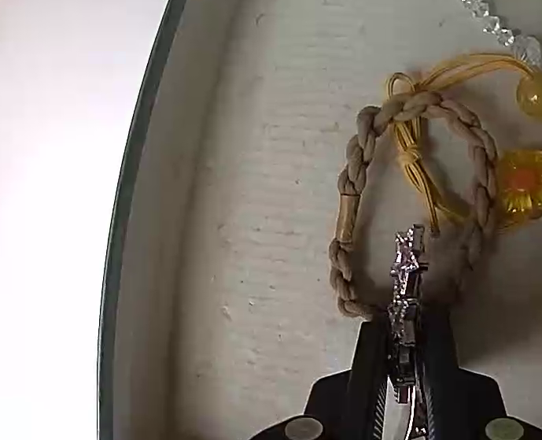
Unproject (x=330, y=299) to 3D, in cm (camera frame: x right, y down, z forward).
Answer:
(1.6, 2.2, 13.0)

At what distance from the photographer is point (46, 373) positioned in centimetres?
83.9

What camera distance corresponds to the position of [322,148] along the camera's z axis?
5.35 inches

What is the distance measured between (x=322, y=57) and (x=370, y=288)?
0.228ft

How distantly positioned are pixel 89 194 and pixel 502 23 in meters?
0.824

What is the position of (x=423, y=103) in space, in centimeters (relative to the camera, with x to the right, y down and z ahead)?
(4.0, -3.2, 12.3)

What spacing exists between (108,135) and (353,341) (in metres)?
0.807

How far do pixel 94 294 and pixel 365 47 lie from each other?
2.584 feet

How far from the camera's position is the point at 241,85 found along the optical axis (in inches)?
5.78

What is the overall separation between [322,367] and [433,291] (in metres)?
0.037

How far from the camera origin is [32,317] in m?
0.859

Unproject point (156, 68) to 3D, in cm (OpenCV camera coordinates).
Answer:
(-3.2, -3.9, 12.2)

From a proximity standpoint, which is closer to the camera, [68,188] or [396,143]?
[396,143]

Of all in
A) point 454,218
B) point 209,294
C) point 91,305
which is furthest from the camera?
point 91,305

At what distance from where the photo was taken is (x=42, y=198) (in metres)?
0.877

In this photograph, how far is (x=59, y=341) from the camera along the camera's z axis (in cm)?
83.4

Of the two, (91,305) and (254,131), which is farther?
(91,305)

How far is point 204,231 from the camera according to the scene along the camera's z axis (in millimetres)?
143

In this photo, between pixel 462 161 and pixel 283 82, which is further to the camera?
pixel 283 82

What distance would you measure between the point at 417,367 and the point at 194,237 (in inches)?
2.86

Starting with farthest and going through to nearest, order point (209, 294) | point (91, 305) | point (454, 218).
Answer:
point (91, 305) > point (209, 294) > point (454, 218)

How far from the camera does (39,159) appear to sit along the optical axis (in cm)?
89.1

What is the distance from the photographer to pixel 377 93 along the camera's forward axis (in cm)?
13.3
